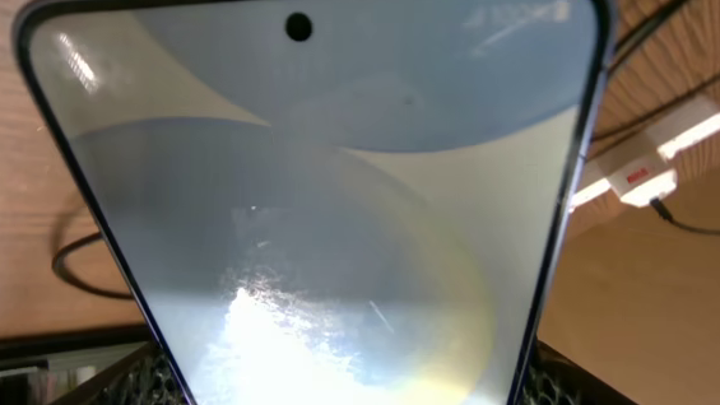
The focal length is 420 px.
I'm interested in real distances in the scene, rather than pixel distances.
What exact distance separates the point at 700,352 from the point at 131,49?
2.967ft

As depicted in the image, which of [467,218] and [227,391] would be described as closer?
[467,218]

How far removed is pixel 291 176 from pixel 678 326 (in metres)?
0.874

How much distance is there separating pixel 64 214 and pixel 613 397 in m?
0.250

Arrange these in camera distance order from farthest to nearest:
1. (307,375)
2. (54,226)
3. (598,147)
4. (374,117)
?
(598,147)
(54,226)
(307,375)
(374,117)

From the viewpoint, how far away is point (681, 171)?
631mm

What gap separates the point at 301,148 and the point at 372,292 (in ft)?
0.100

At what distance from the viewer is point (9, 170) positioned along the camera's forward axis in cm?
17.7

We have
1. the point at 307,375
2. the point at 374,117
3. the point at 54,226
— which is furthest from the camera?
the point at 54,226

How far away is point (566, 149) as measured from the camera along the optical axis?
0.062 meters

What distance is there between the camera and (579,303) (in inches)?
31.90

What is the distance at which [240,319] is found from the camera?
0.082 m

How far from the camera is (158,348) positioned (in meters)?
0.083

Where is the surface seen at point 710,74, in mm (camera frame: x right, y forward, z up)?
(291, 347, 106)

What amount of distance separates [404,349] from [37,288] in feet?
0.976

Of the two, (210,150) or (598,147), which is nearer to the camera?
(210,150)

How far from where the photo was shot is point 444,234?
0.230 feet

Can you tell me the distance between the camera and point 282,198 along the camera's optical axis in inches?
2.68

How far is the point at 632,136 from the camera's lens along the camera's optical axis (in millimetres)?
415

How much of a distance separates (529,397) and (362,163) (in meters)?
0.064

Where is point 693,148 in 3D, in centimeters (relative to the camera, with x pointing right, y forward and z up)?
(43.3, 53.9, 7.0)

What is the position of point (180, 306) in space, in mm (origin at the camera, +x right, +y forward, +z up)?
(-36, 80, -21)

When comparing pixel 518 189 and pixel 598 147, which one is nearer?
pixel 518 189
